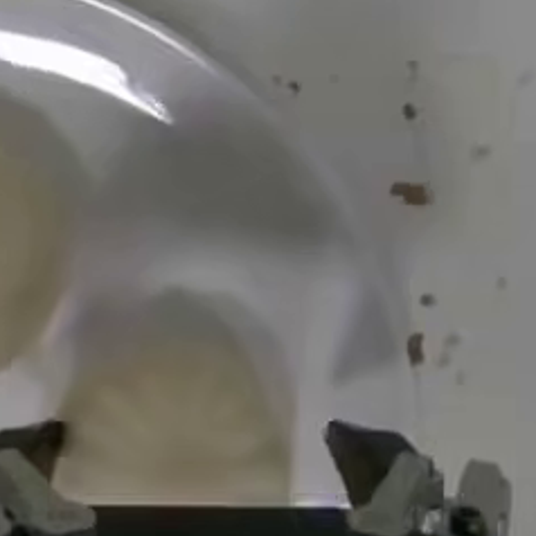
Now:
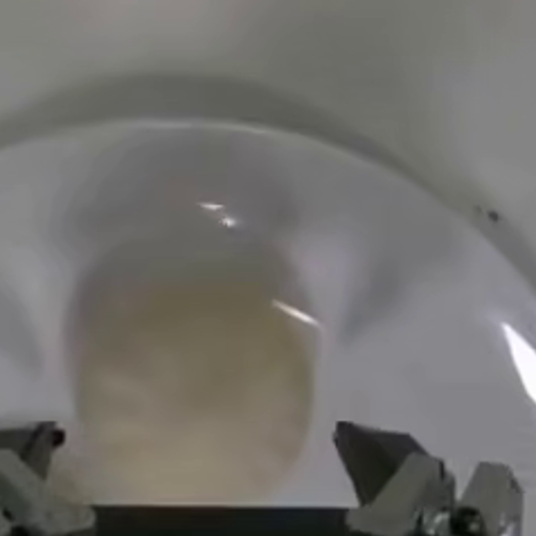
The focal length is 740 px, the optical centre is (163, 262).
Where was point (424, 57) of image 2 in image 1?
out of view
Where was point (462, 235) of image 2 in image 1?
[241, 97]
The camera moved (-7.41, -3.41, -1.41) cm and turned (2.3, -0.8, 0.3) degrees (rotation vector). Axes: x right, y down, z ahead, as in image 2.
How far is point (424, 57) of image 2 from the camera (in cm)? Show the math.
Same point in image 1: out of view, so can't triangulate
Estimated depth ≈ 27.0 cm
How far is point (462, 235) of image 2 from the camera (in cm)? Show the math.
Same point in image 1: (241, 97)
Lens distortion: small
Corrected for the turn = (241, 97) rotated by (-2.3, 0.8, -0.3) degrees = (250, 127)
Parallax in x = 250 - 462 = -212 px
Pixels from centre = 250 - 163 = 87 px
Depth = (focal length · move right - pixels from centre · move ahead) / parallax = (740 · (-7.41) - 87 · (-1.41)) / (-212) = (-5483.4 - (-122.67)) / (-212) = -5360.73 / (-212) = 25.3 cm
